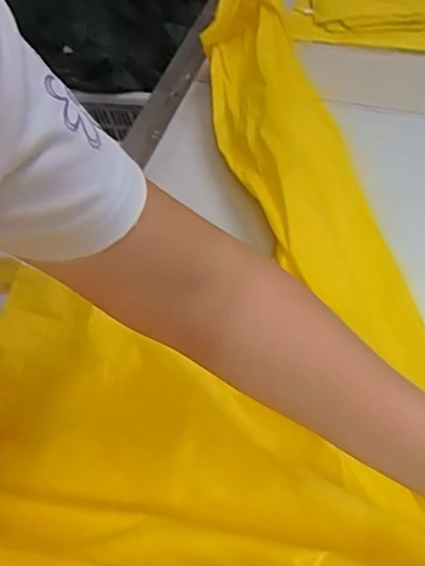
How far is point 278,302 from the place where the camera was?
30.6 cm

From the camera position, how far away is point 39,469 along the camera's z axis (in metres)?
0.459

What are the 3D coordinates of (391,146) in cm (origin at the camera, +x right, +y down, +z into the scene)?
(24.1, -17.7, 67.2)

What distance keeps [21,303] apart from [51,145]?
1.180 ft

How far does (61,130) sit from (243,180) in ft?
1.188

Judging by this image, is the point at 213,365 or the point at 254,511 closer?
the point at 213,365

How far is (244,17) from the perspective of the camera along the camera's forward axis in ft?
2.296

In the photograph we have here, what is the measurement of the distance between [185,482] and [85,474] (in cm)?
9.0

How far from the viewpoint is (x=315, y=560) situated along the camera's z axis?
33.1 centimetres

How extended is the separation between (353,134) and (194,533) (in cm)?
53.9

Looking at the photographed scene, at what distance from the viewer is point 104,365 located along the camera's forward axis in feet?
1.607

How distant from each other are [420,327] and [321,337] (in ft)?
0.736

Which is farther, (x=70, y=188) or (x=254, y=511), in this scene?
(x=254, y=511)

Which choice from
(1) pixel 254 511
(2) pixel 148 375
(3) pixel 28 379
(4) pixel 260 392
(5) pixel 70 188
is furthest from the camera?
(3) pixel 28 379

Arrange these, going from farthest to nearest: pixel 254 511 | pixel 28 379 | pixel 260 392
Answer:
pixel 28 379 → pixel 254 511 → pixel 260 392

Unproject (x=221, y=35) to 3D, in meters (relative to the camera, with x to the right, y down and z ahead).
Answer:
(0.022, -0.305, 0.701)

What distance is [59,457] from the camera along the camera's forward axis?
46.0cm

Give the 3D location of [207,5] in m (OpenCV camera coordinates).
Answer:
(0.013, -0.825, 1.706)

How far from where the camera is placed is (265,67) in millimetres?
641

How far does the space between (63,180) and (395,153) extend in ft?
1.750

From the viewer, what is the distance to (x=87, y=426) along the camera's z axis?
467 millimetres

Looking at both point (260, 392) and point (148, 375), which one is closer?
point (260, 392)

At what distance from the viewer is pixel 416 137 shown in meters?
0.668
